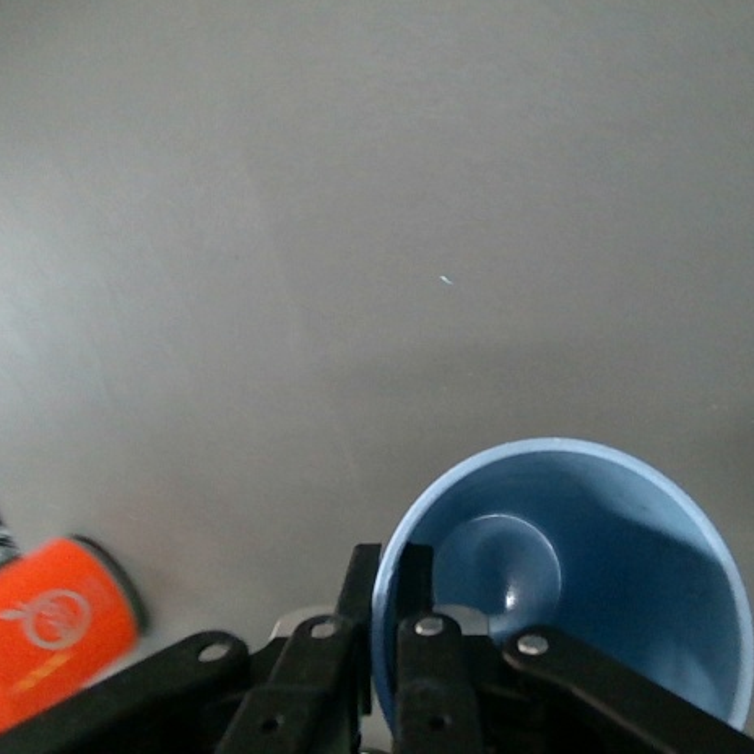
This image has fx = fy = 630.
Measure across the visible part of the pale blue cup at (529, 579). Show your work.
True span ~ 8.0 cm
Endpoints: (377, 576), (742, 585)
Apparent span = sqrt((742 - 377)**2 + (585 - 576)**2) = 365 px
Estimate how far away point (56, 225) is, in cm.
61.2
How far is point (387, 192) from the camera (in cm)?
40.3
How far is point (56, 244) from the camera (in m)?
0.624
